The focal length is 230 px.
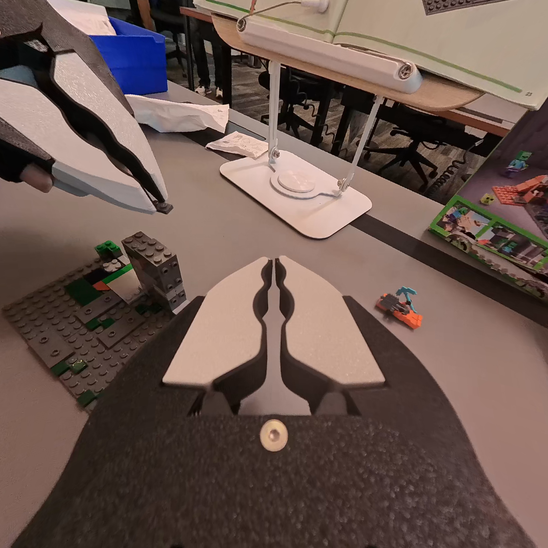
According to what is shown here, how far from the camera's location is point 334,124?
283.4cm

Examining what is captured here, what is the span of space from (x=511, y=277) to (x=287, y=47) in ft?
1.295

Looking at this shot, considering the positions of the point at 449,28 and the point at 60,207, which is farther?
the point at 60,207

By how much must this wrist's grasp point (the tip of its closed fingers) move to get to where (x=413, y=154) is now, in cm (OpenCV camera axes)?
(118.5, -100.8, 180.7)

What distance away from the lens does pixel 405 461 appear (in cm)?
4.6

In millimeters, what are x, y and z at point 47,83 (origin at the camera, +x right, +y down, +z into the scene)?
(-132, -111, 134)

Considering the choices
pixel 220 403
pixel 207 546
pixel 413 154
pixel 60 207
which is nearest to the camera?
pixel 207 546

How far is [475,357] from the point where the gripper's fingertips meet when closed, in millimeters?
235

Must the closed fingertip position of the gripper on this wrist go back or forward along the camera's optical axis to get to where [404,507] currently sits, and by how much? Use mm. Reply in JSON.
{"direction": "back", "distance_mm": 104}

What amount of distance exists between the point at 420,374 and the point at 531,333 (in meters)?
0.314

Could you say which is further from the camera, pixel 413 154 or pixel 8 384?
pixel 413 154

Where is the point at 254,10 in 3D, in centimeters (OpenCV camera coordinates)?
(-2.2, -29.6, 25.9)

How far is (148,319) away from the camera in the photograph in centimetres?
20.2

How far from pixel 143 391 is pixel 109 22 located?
90.3 centimetres

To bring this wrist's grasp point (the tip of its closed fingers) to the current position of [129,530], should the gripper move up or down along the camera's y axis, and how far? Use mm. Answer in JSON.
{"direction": "down", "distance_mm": 51}

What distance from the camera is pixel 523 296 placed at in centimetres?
29.5

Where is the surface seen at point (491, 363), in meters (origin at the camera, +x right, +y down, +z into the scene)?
(0.214, 0.088, 0.227)

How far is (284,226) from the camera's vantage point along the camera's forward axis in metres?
0.317

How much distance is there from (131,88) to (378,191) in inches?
23.49

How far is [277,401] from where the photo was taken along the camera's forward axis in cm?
17.9

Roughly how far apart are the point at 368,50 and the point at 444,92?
8.3 cm

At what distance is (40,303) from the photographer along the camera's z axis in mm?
197

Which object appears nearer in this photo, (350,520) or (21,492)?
(350,520)

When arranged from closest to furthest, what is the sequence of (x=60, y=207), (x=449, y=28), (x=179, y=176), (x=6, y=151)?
(x=6, y=151) < (x=449, y=28) < (x=60, y=207) < (x=179, y=176)

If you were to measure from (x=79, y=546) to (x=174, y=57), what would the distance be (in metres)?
4.883

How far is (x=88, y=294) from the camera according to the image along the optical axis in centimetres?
20.7

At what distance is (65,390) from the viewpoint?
164 mm
